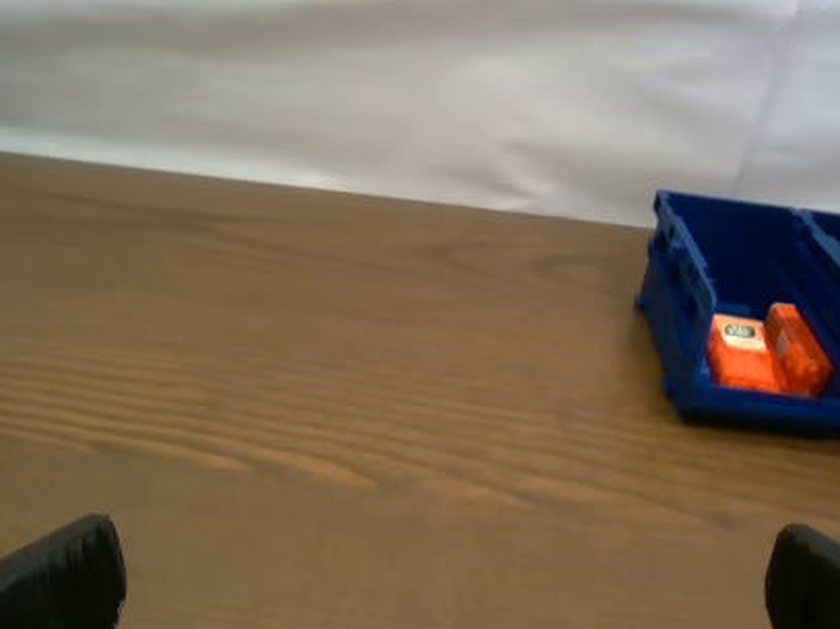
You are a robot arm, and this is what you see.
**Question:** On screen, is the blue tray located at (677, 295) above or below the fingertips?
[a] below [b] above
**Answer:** b

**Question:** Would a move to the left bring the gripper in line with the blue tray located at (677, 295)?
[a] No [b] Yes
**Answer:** a

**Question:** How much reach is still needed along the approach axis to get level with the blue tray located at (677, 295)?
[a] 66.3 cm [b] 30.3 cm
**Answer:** b

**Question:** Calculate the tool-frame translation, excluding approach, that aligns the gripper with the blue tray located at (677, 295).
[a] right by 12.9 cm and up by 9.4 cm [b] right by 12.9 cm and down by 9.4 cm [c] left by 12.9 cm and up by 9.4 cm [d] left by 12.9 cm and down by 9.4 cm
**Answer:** b

